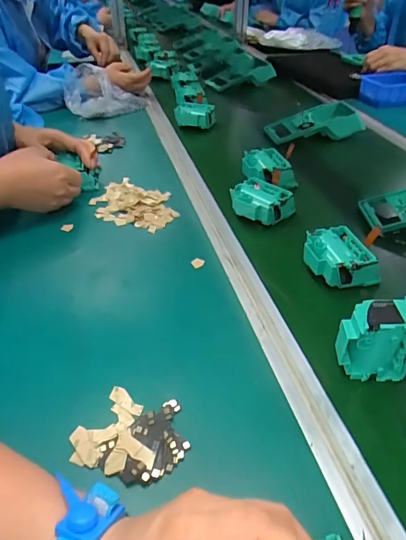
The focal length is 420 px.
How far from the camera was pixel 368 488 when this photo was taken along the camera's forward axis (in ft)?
1.049

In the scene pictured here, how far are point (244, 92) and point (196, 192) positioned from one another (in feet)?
2.060

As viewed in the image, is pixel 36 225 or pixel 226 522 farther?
pixel 36 225

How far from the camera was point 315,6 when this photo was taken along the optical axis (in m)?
1.623

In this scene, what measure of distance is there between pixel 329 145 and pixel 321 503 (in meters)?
0.680

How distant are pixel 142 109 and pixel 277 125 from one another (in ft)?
1.117

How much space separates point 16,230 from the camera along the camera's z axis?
0.591 metres

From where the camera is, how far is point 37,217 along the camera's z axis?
0.606 meters

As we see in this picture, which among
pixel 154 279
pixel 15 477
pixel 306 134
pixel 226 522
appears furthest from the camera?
pixel 306 134

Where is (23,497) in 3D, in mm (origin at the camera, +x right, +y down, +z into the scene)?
(-110, 140, 260)

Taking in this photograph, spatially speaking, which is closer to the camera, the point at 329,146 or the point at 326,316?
the point at 326,316

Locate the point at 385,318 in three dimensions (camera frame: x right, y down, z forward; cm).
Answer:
(15.6, 4.1, 36.1)

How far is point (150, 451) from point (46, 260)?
327 millimetres

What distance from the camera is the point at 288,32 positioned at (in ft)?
4.860

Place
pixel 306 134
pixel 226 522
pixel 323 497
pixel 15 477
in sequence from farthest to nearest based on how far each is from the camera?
pixel 306 134 → pixel 323 497 → pixel 15 477 → pixel 226 522

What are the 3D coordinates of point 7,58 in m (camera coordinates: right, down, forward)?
(-0.453, -0.491, 0.980)

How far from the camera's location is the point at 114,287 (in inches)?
21.94

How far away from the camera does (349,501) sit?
307 millimetres

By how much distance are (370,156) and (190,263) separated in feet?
1.615

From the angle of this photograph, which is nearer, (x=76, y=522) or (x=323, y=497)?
(x=76, y=522)

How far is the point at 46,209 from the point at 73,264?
0.106 metres

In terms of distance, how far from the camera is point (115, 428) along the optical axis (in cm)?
35.6

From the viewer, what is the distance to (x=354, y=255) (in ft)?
1.621
